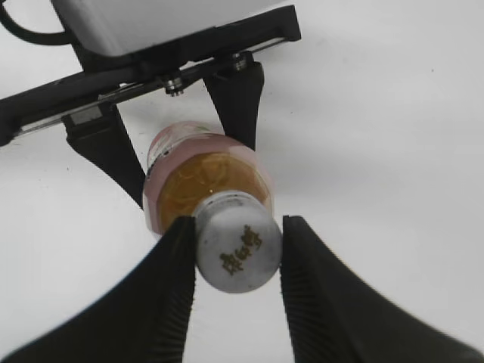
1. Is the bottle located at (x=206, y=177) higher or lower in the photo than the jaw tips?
higher
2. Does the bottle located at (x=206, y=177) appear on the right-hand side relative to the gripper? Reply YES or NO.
NO
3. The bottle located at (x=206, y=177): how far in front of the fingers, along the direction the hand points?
roughly 40 millimeters
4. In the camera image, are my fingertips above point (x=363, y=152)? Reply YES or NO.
NO
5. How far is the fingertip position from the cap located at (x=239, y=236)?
roughly 6 millimeters
